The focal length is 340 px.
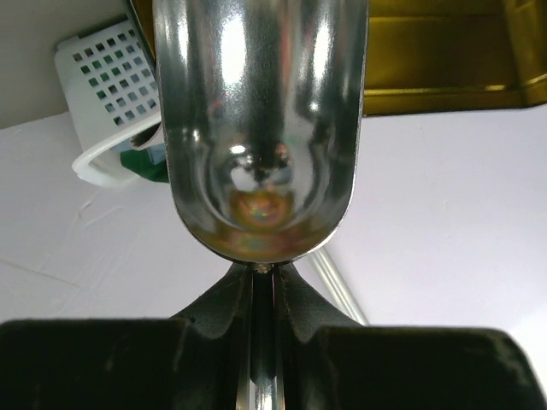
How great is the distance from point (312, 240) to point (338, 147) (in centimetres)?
3.2

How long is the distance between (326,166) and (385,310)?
0.64m

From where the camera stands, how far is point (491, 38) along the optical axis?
0.543 feet

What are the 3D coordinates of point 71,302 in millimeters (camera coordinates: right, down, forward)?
(-255, 120, 417)

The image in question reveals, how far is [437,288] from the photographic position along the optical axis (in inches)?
24.22

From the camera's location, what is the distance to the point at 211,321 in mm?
71

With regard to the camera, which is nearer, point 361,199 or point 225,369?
point 225,369

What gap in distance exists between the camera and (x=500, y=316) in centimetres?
57.2

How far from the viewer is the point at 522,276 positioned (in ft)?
1.69

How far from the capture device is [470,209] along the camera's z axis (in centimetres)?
51.0

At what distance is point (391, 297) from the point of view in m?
0.67

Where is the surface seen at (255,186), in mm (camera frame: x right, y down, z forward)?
(-6, -7, 109)

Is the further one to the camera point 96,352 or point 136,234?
point 136,234

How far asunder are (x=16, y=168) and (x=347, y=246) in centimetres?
56.3

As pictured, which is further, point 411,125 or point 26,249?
point 411,125

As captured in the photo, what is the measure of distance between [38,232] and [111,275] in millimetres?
103

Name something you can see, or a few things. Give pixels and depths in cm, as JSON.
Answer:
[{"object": "steel scoop", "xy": [261, 128], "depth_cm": 10.5}]

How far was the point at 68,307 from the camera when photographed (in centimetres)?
41.4
